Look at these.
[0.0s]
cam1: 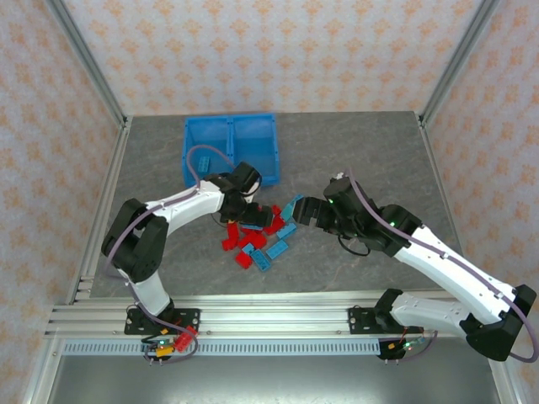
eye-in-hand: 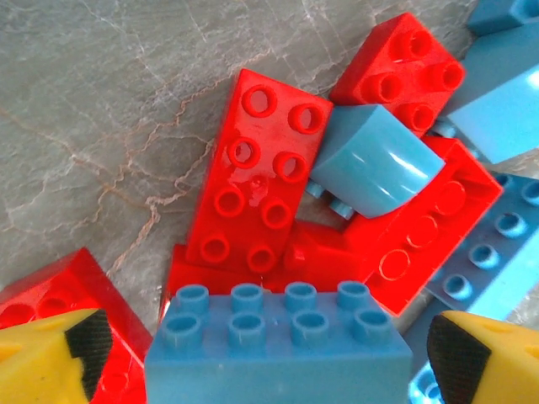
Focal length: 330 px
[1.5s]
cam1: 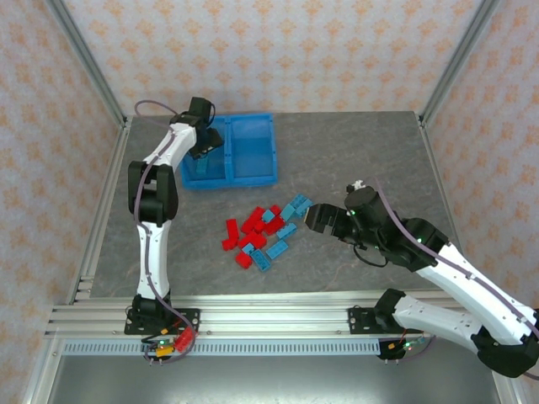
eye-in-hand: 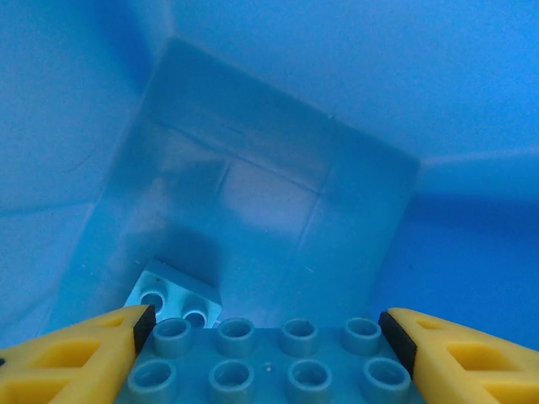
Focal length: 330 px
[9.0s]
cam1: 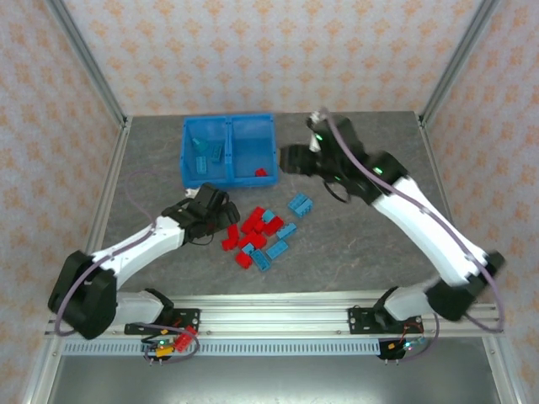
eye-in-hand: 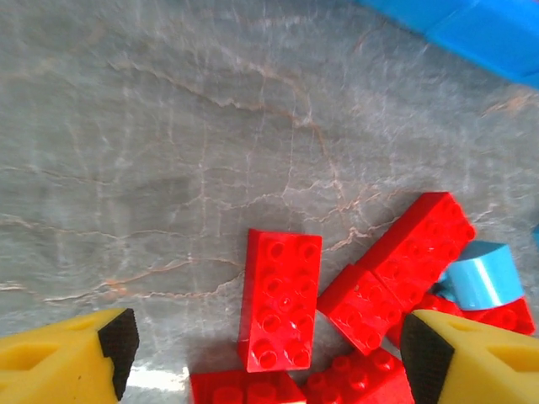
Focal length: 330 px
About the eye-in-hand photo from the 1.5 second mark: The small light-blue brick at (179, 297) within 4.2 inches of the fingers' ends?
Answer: yes
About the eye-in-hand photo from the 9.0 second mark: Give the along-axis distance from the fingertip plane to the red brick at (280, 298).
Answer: around 2 inches
